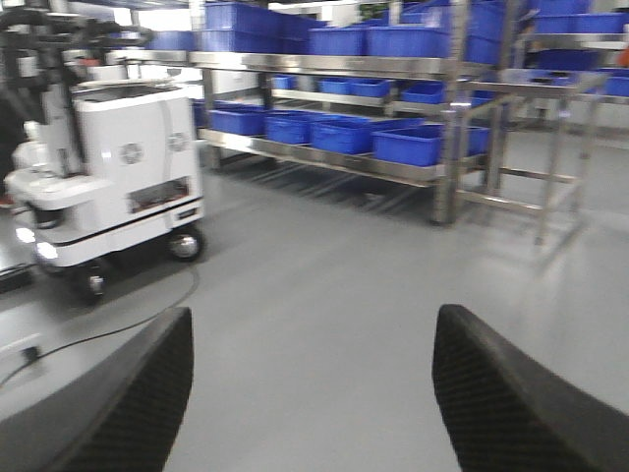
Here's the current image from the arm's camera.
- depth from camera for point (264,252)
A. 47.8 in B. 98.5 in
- B
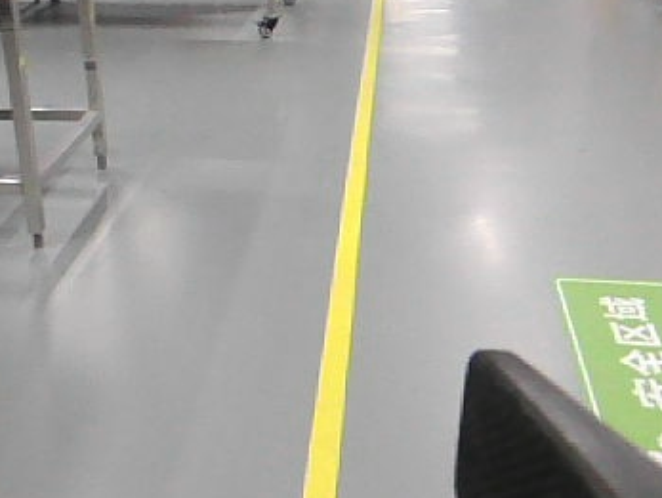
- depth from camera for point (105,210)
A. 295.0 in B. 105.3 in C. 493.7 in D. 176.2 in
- B
